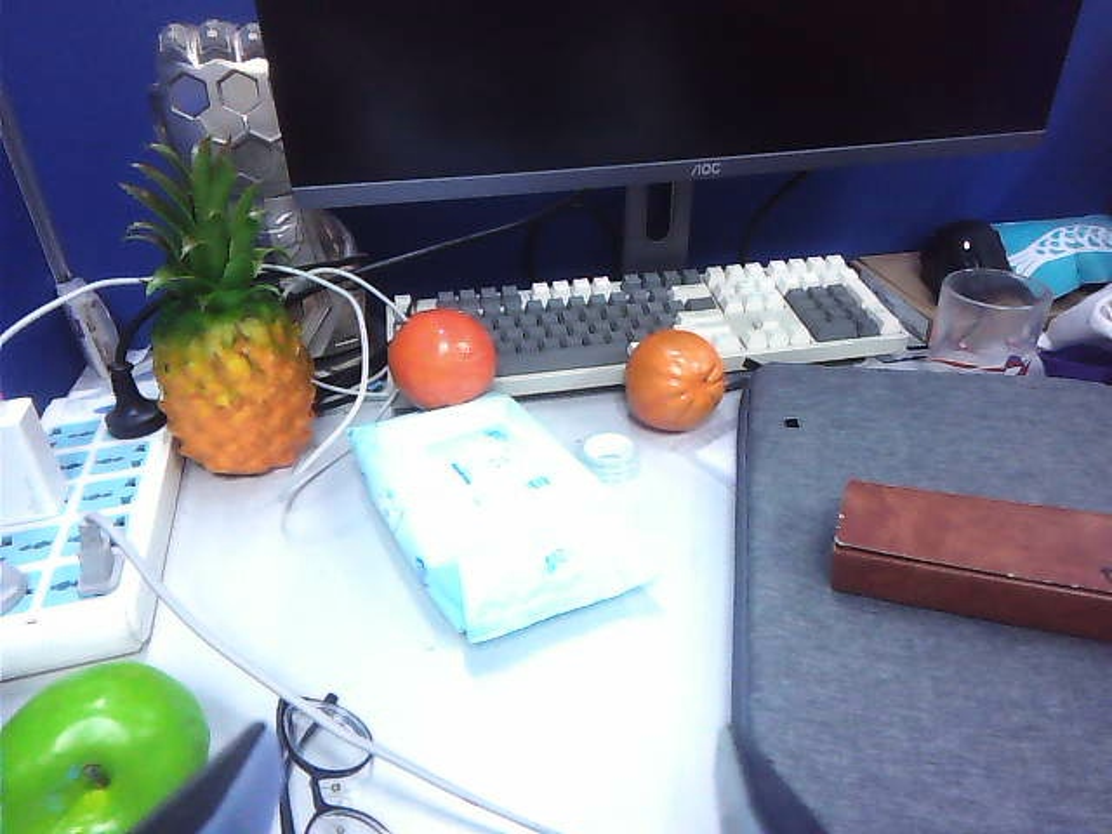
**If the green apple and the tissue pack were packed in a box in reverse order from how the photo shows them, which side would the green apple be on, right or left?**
right

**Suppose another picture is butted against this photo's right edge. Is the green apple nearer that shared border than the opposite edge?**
no

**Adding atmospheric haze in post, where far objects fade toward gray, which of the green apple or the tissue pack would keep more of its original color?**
the green apple

